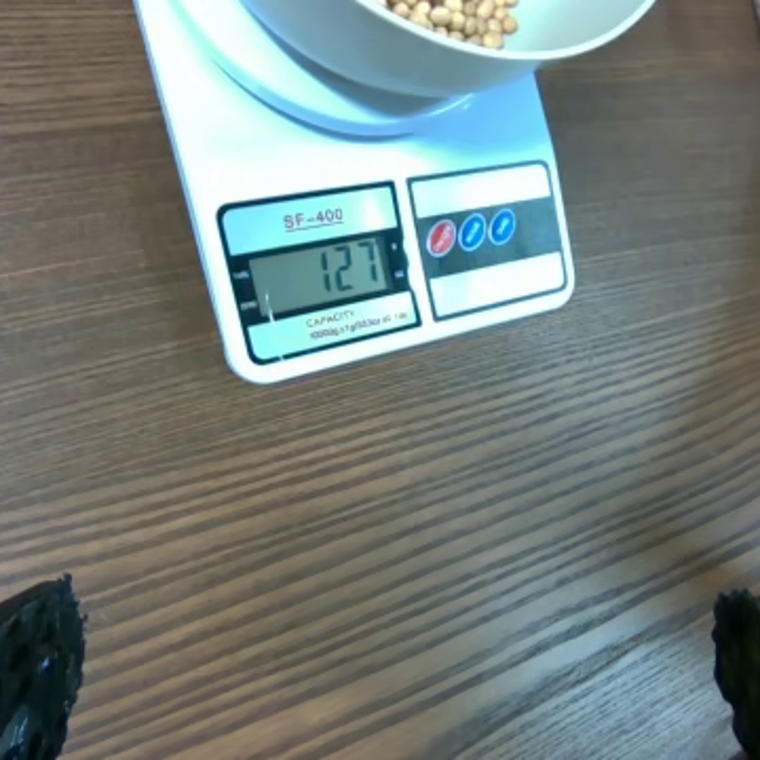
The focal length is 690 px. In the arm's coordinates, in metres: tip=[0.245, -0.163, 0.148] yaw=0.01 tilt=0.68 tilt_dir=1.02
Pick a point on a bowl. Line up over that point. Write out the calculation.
Bowl: at (387, 53)
Where the gripper would land: (231, 520)
Offset right in the image ≈ 0.023 m
Offset up in the image ≈ 0.133 m
Image right, in the arm's axes = (cos(yaw), sin(yaw)) = (cos(0.01), sin(0.01)) = (1.000, 0.010)
Image up, in the arm's axes = (-sin(yaw), cos(yaw)) = (-0.010, 1.000)
Move = offset right × image right + offset up × image up = 0.023 × (1.000, 0.010) + 0.133 × (-0.010, 1.000) = (0.022, 0.133) m
Target = tip + move = (0.245, -0.163) + (0.022, 0.133) = (0.267, -0.030) m
Length of the move = √(0.022² + 0.133²) = 0.135 m
Lined up before the move (within 0.02 m)? 0.135 ≥ 0.02, so no
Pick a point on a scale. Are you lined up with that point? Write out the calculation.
Scale: at (374, 197)
Where the gripper would land: (231, 520)
Offset right in the image ≈ 0.043 m
Offset up in the image ≈ 0.118 m
Image right, in the arm's axes = (cos(yaw), sin(yaw)) = (cos(0.01), sin(0.01)) = (1.000, 0.010)
Image up, in the arm's axes = (-sin(yaw), cos(yaw)) = (-0.010, 1.000)
Move = offset right × image right + offset up × image up = 0.043 × (1.000, 0.010) + 0.118 × (-0.010, 1.000) = (0.042, 0.118) m
Target = tip + move = (0.245, -0.163) + (0.042, 0.118) = (0.287, -0.045) m
Length of the move = √(0.042² + 0.118²) = 0.125 m
Lined up (within 0.02 m)? 0.125 ≥ 0.02, so no
